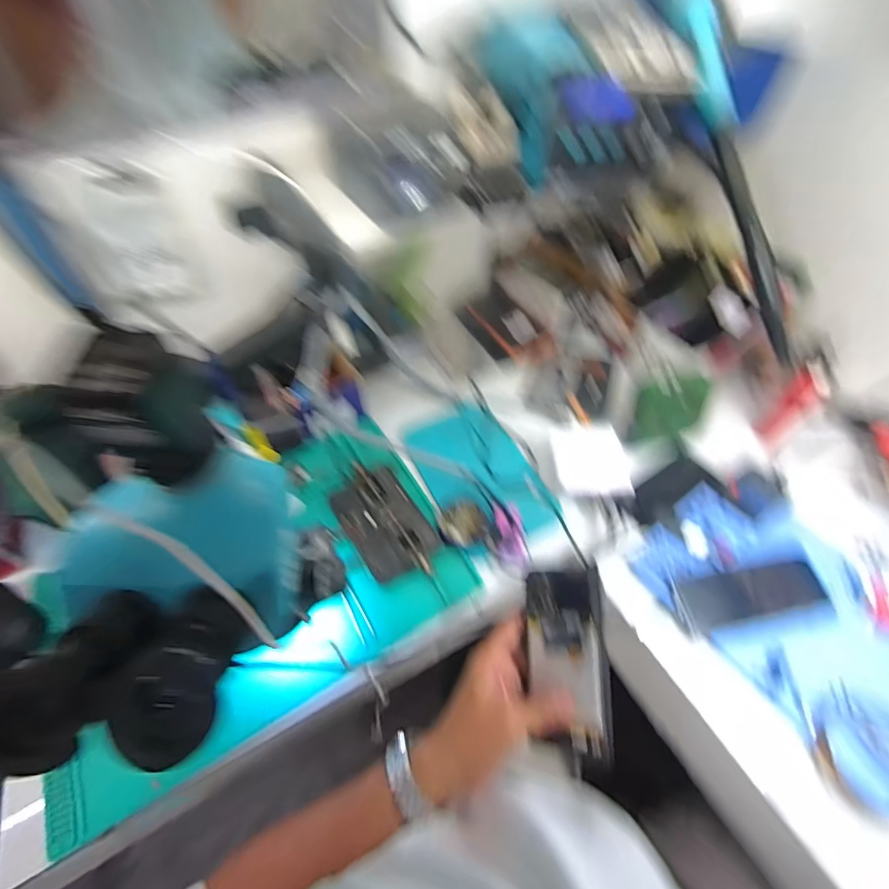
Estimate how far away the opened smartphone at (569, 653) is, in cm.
40.0
